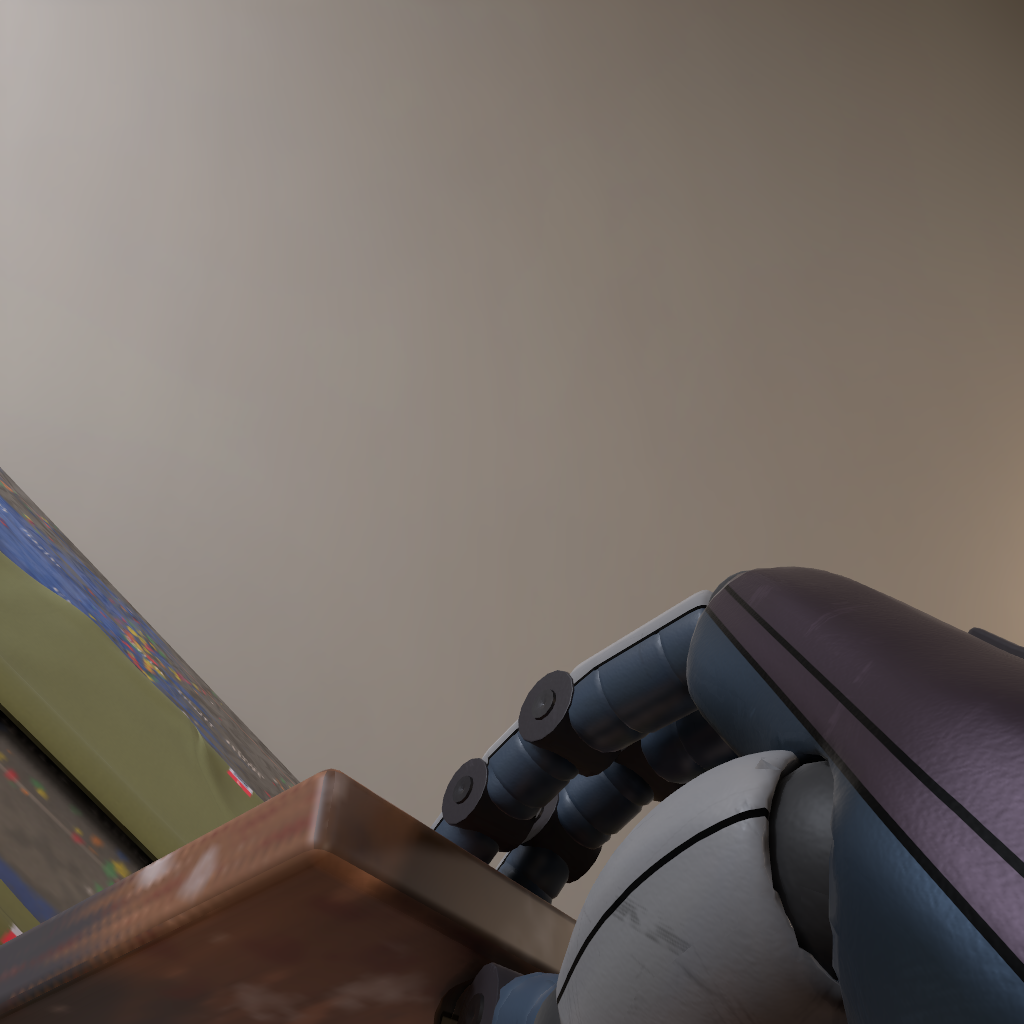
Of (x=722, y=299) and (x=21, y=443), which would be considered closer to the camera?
(x=21, y=443)

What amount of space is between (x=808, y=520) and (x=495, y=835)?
1348 millimetres

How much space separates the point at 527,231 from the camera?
127.5cm

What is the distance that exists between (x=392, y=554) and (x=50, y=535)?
0.44m

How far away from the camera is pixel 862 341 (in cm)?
143.2

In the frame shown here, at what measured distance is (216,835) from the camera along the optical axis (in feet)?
0.40

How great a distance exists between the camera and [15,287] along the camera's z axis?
108.2 centimetres

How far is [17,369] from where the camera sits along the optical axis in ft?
3.54

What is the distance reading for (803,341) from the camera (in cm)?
140.0

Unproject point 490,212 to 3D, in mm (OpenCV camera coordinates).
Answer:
(-33, -457, 1260)

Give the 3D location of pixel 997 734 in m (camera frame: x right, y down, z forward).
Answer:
(0.036, 0.016, 0.060)

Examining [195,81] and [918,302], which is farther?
[918,302]

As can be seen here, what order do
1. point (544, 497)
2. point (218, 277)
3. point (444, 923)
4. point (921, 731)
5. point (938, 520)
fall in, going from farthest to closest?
point (938, 520) > point (544, 497) > point (218, 277) > point (444, 923) > point (921, 731)

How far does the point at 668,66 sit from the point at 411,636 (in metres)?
1.01

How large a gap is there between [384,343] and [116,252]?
1.230 ft

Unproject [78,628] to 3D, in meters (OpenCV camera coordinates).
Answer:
(-0.367, 0.099, 0.699)

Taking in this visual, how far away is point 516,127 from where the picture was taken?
1276 mm

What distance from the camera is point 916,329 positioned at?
1464 millimetres

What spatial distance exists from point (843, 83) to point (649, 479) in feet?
2.61

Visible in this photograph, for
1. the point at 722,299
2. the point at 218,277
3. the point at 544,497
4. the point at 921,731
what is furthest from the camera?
the point at 722,299

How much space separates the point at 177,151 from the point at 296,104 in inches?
7.16

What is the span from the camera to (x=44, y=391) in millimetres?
1086

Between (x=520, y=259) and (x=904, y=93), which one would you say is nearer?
(x=520, y=259)
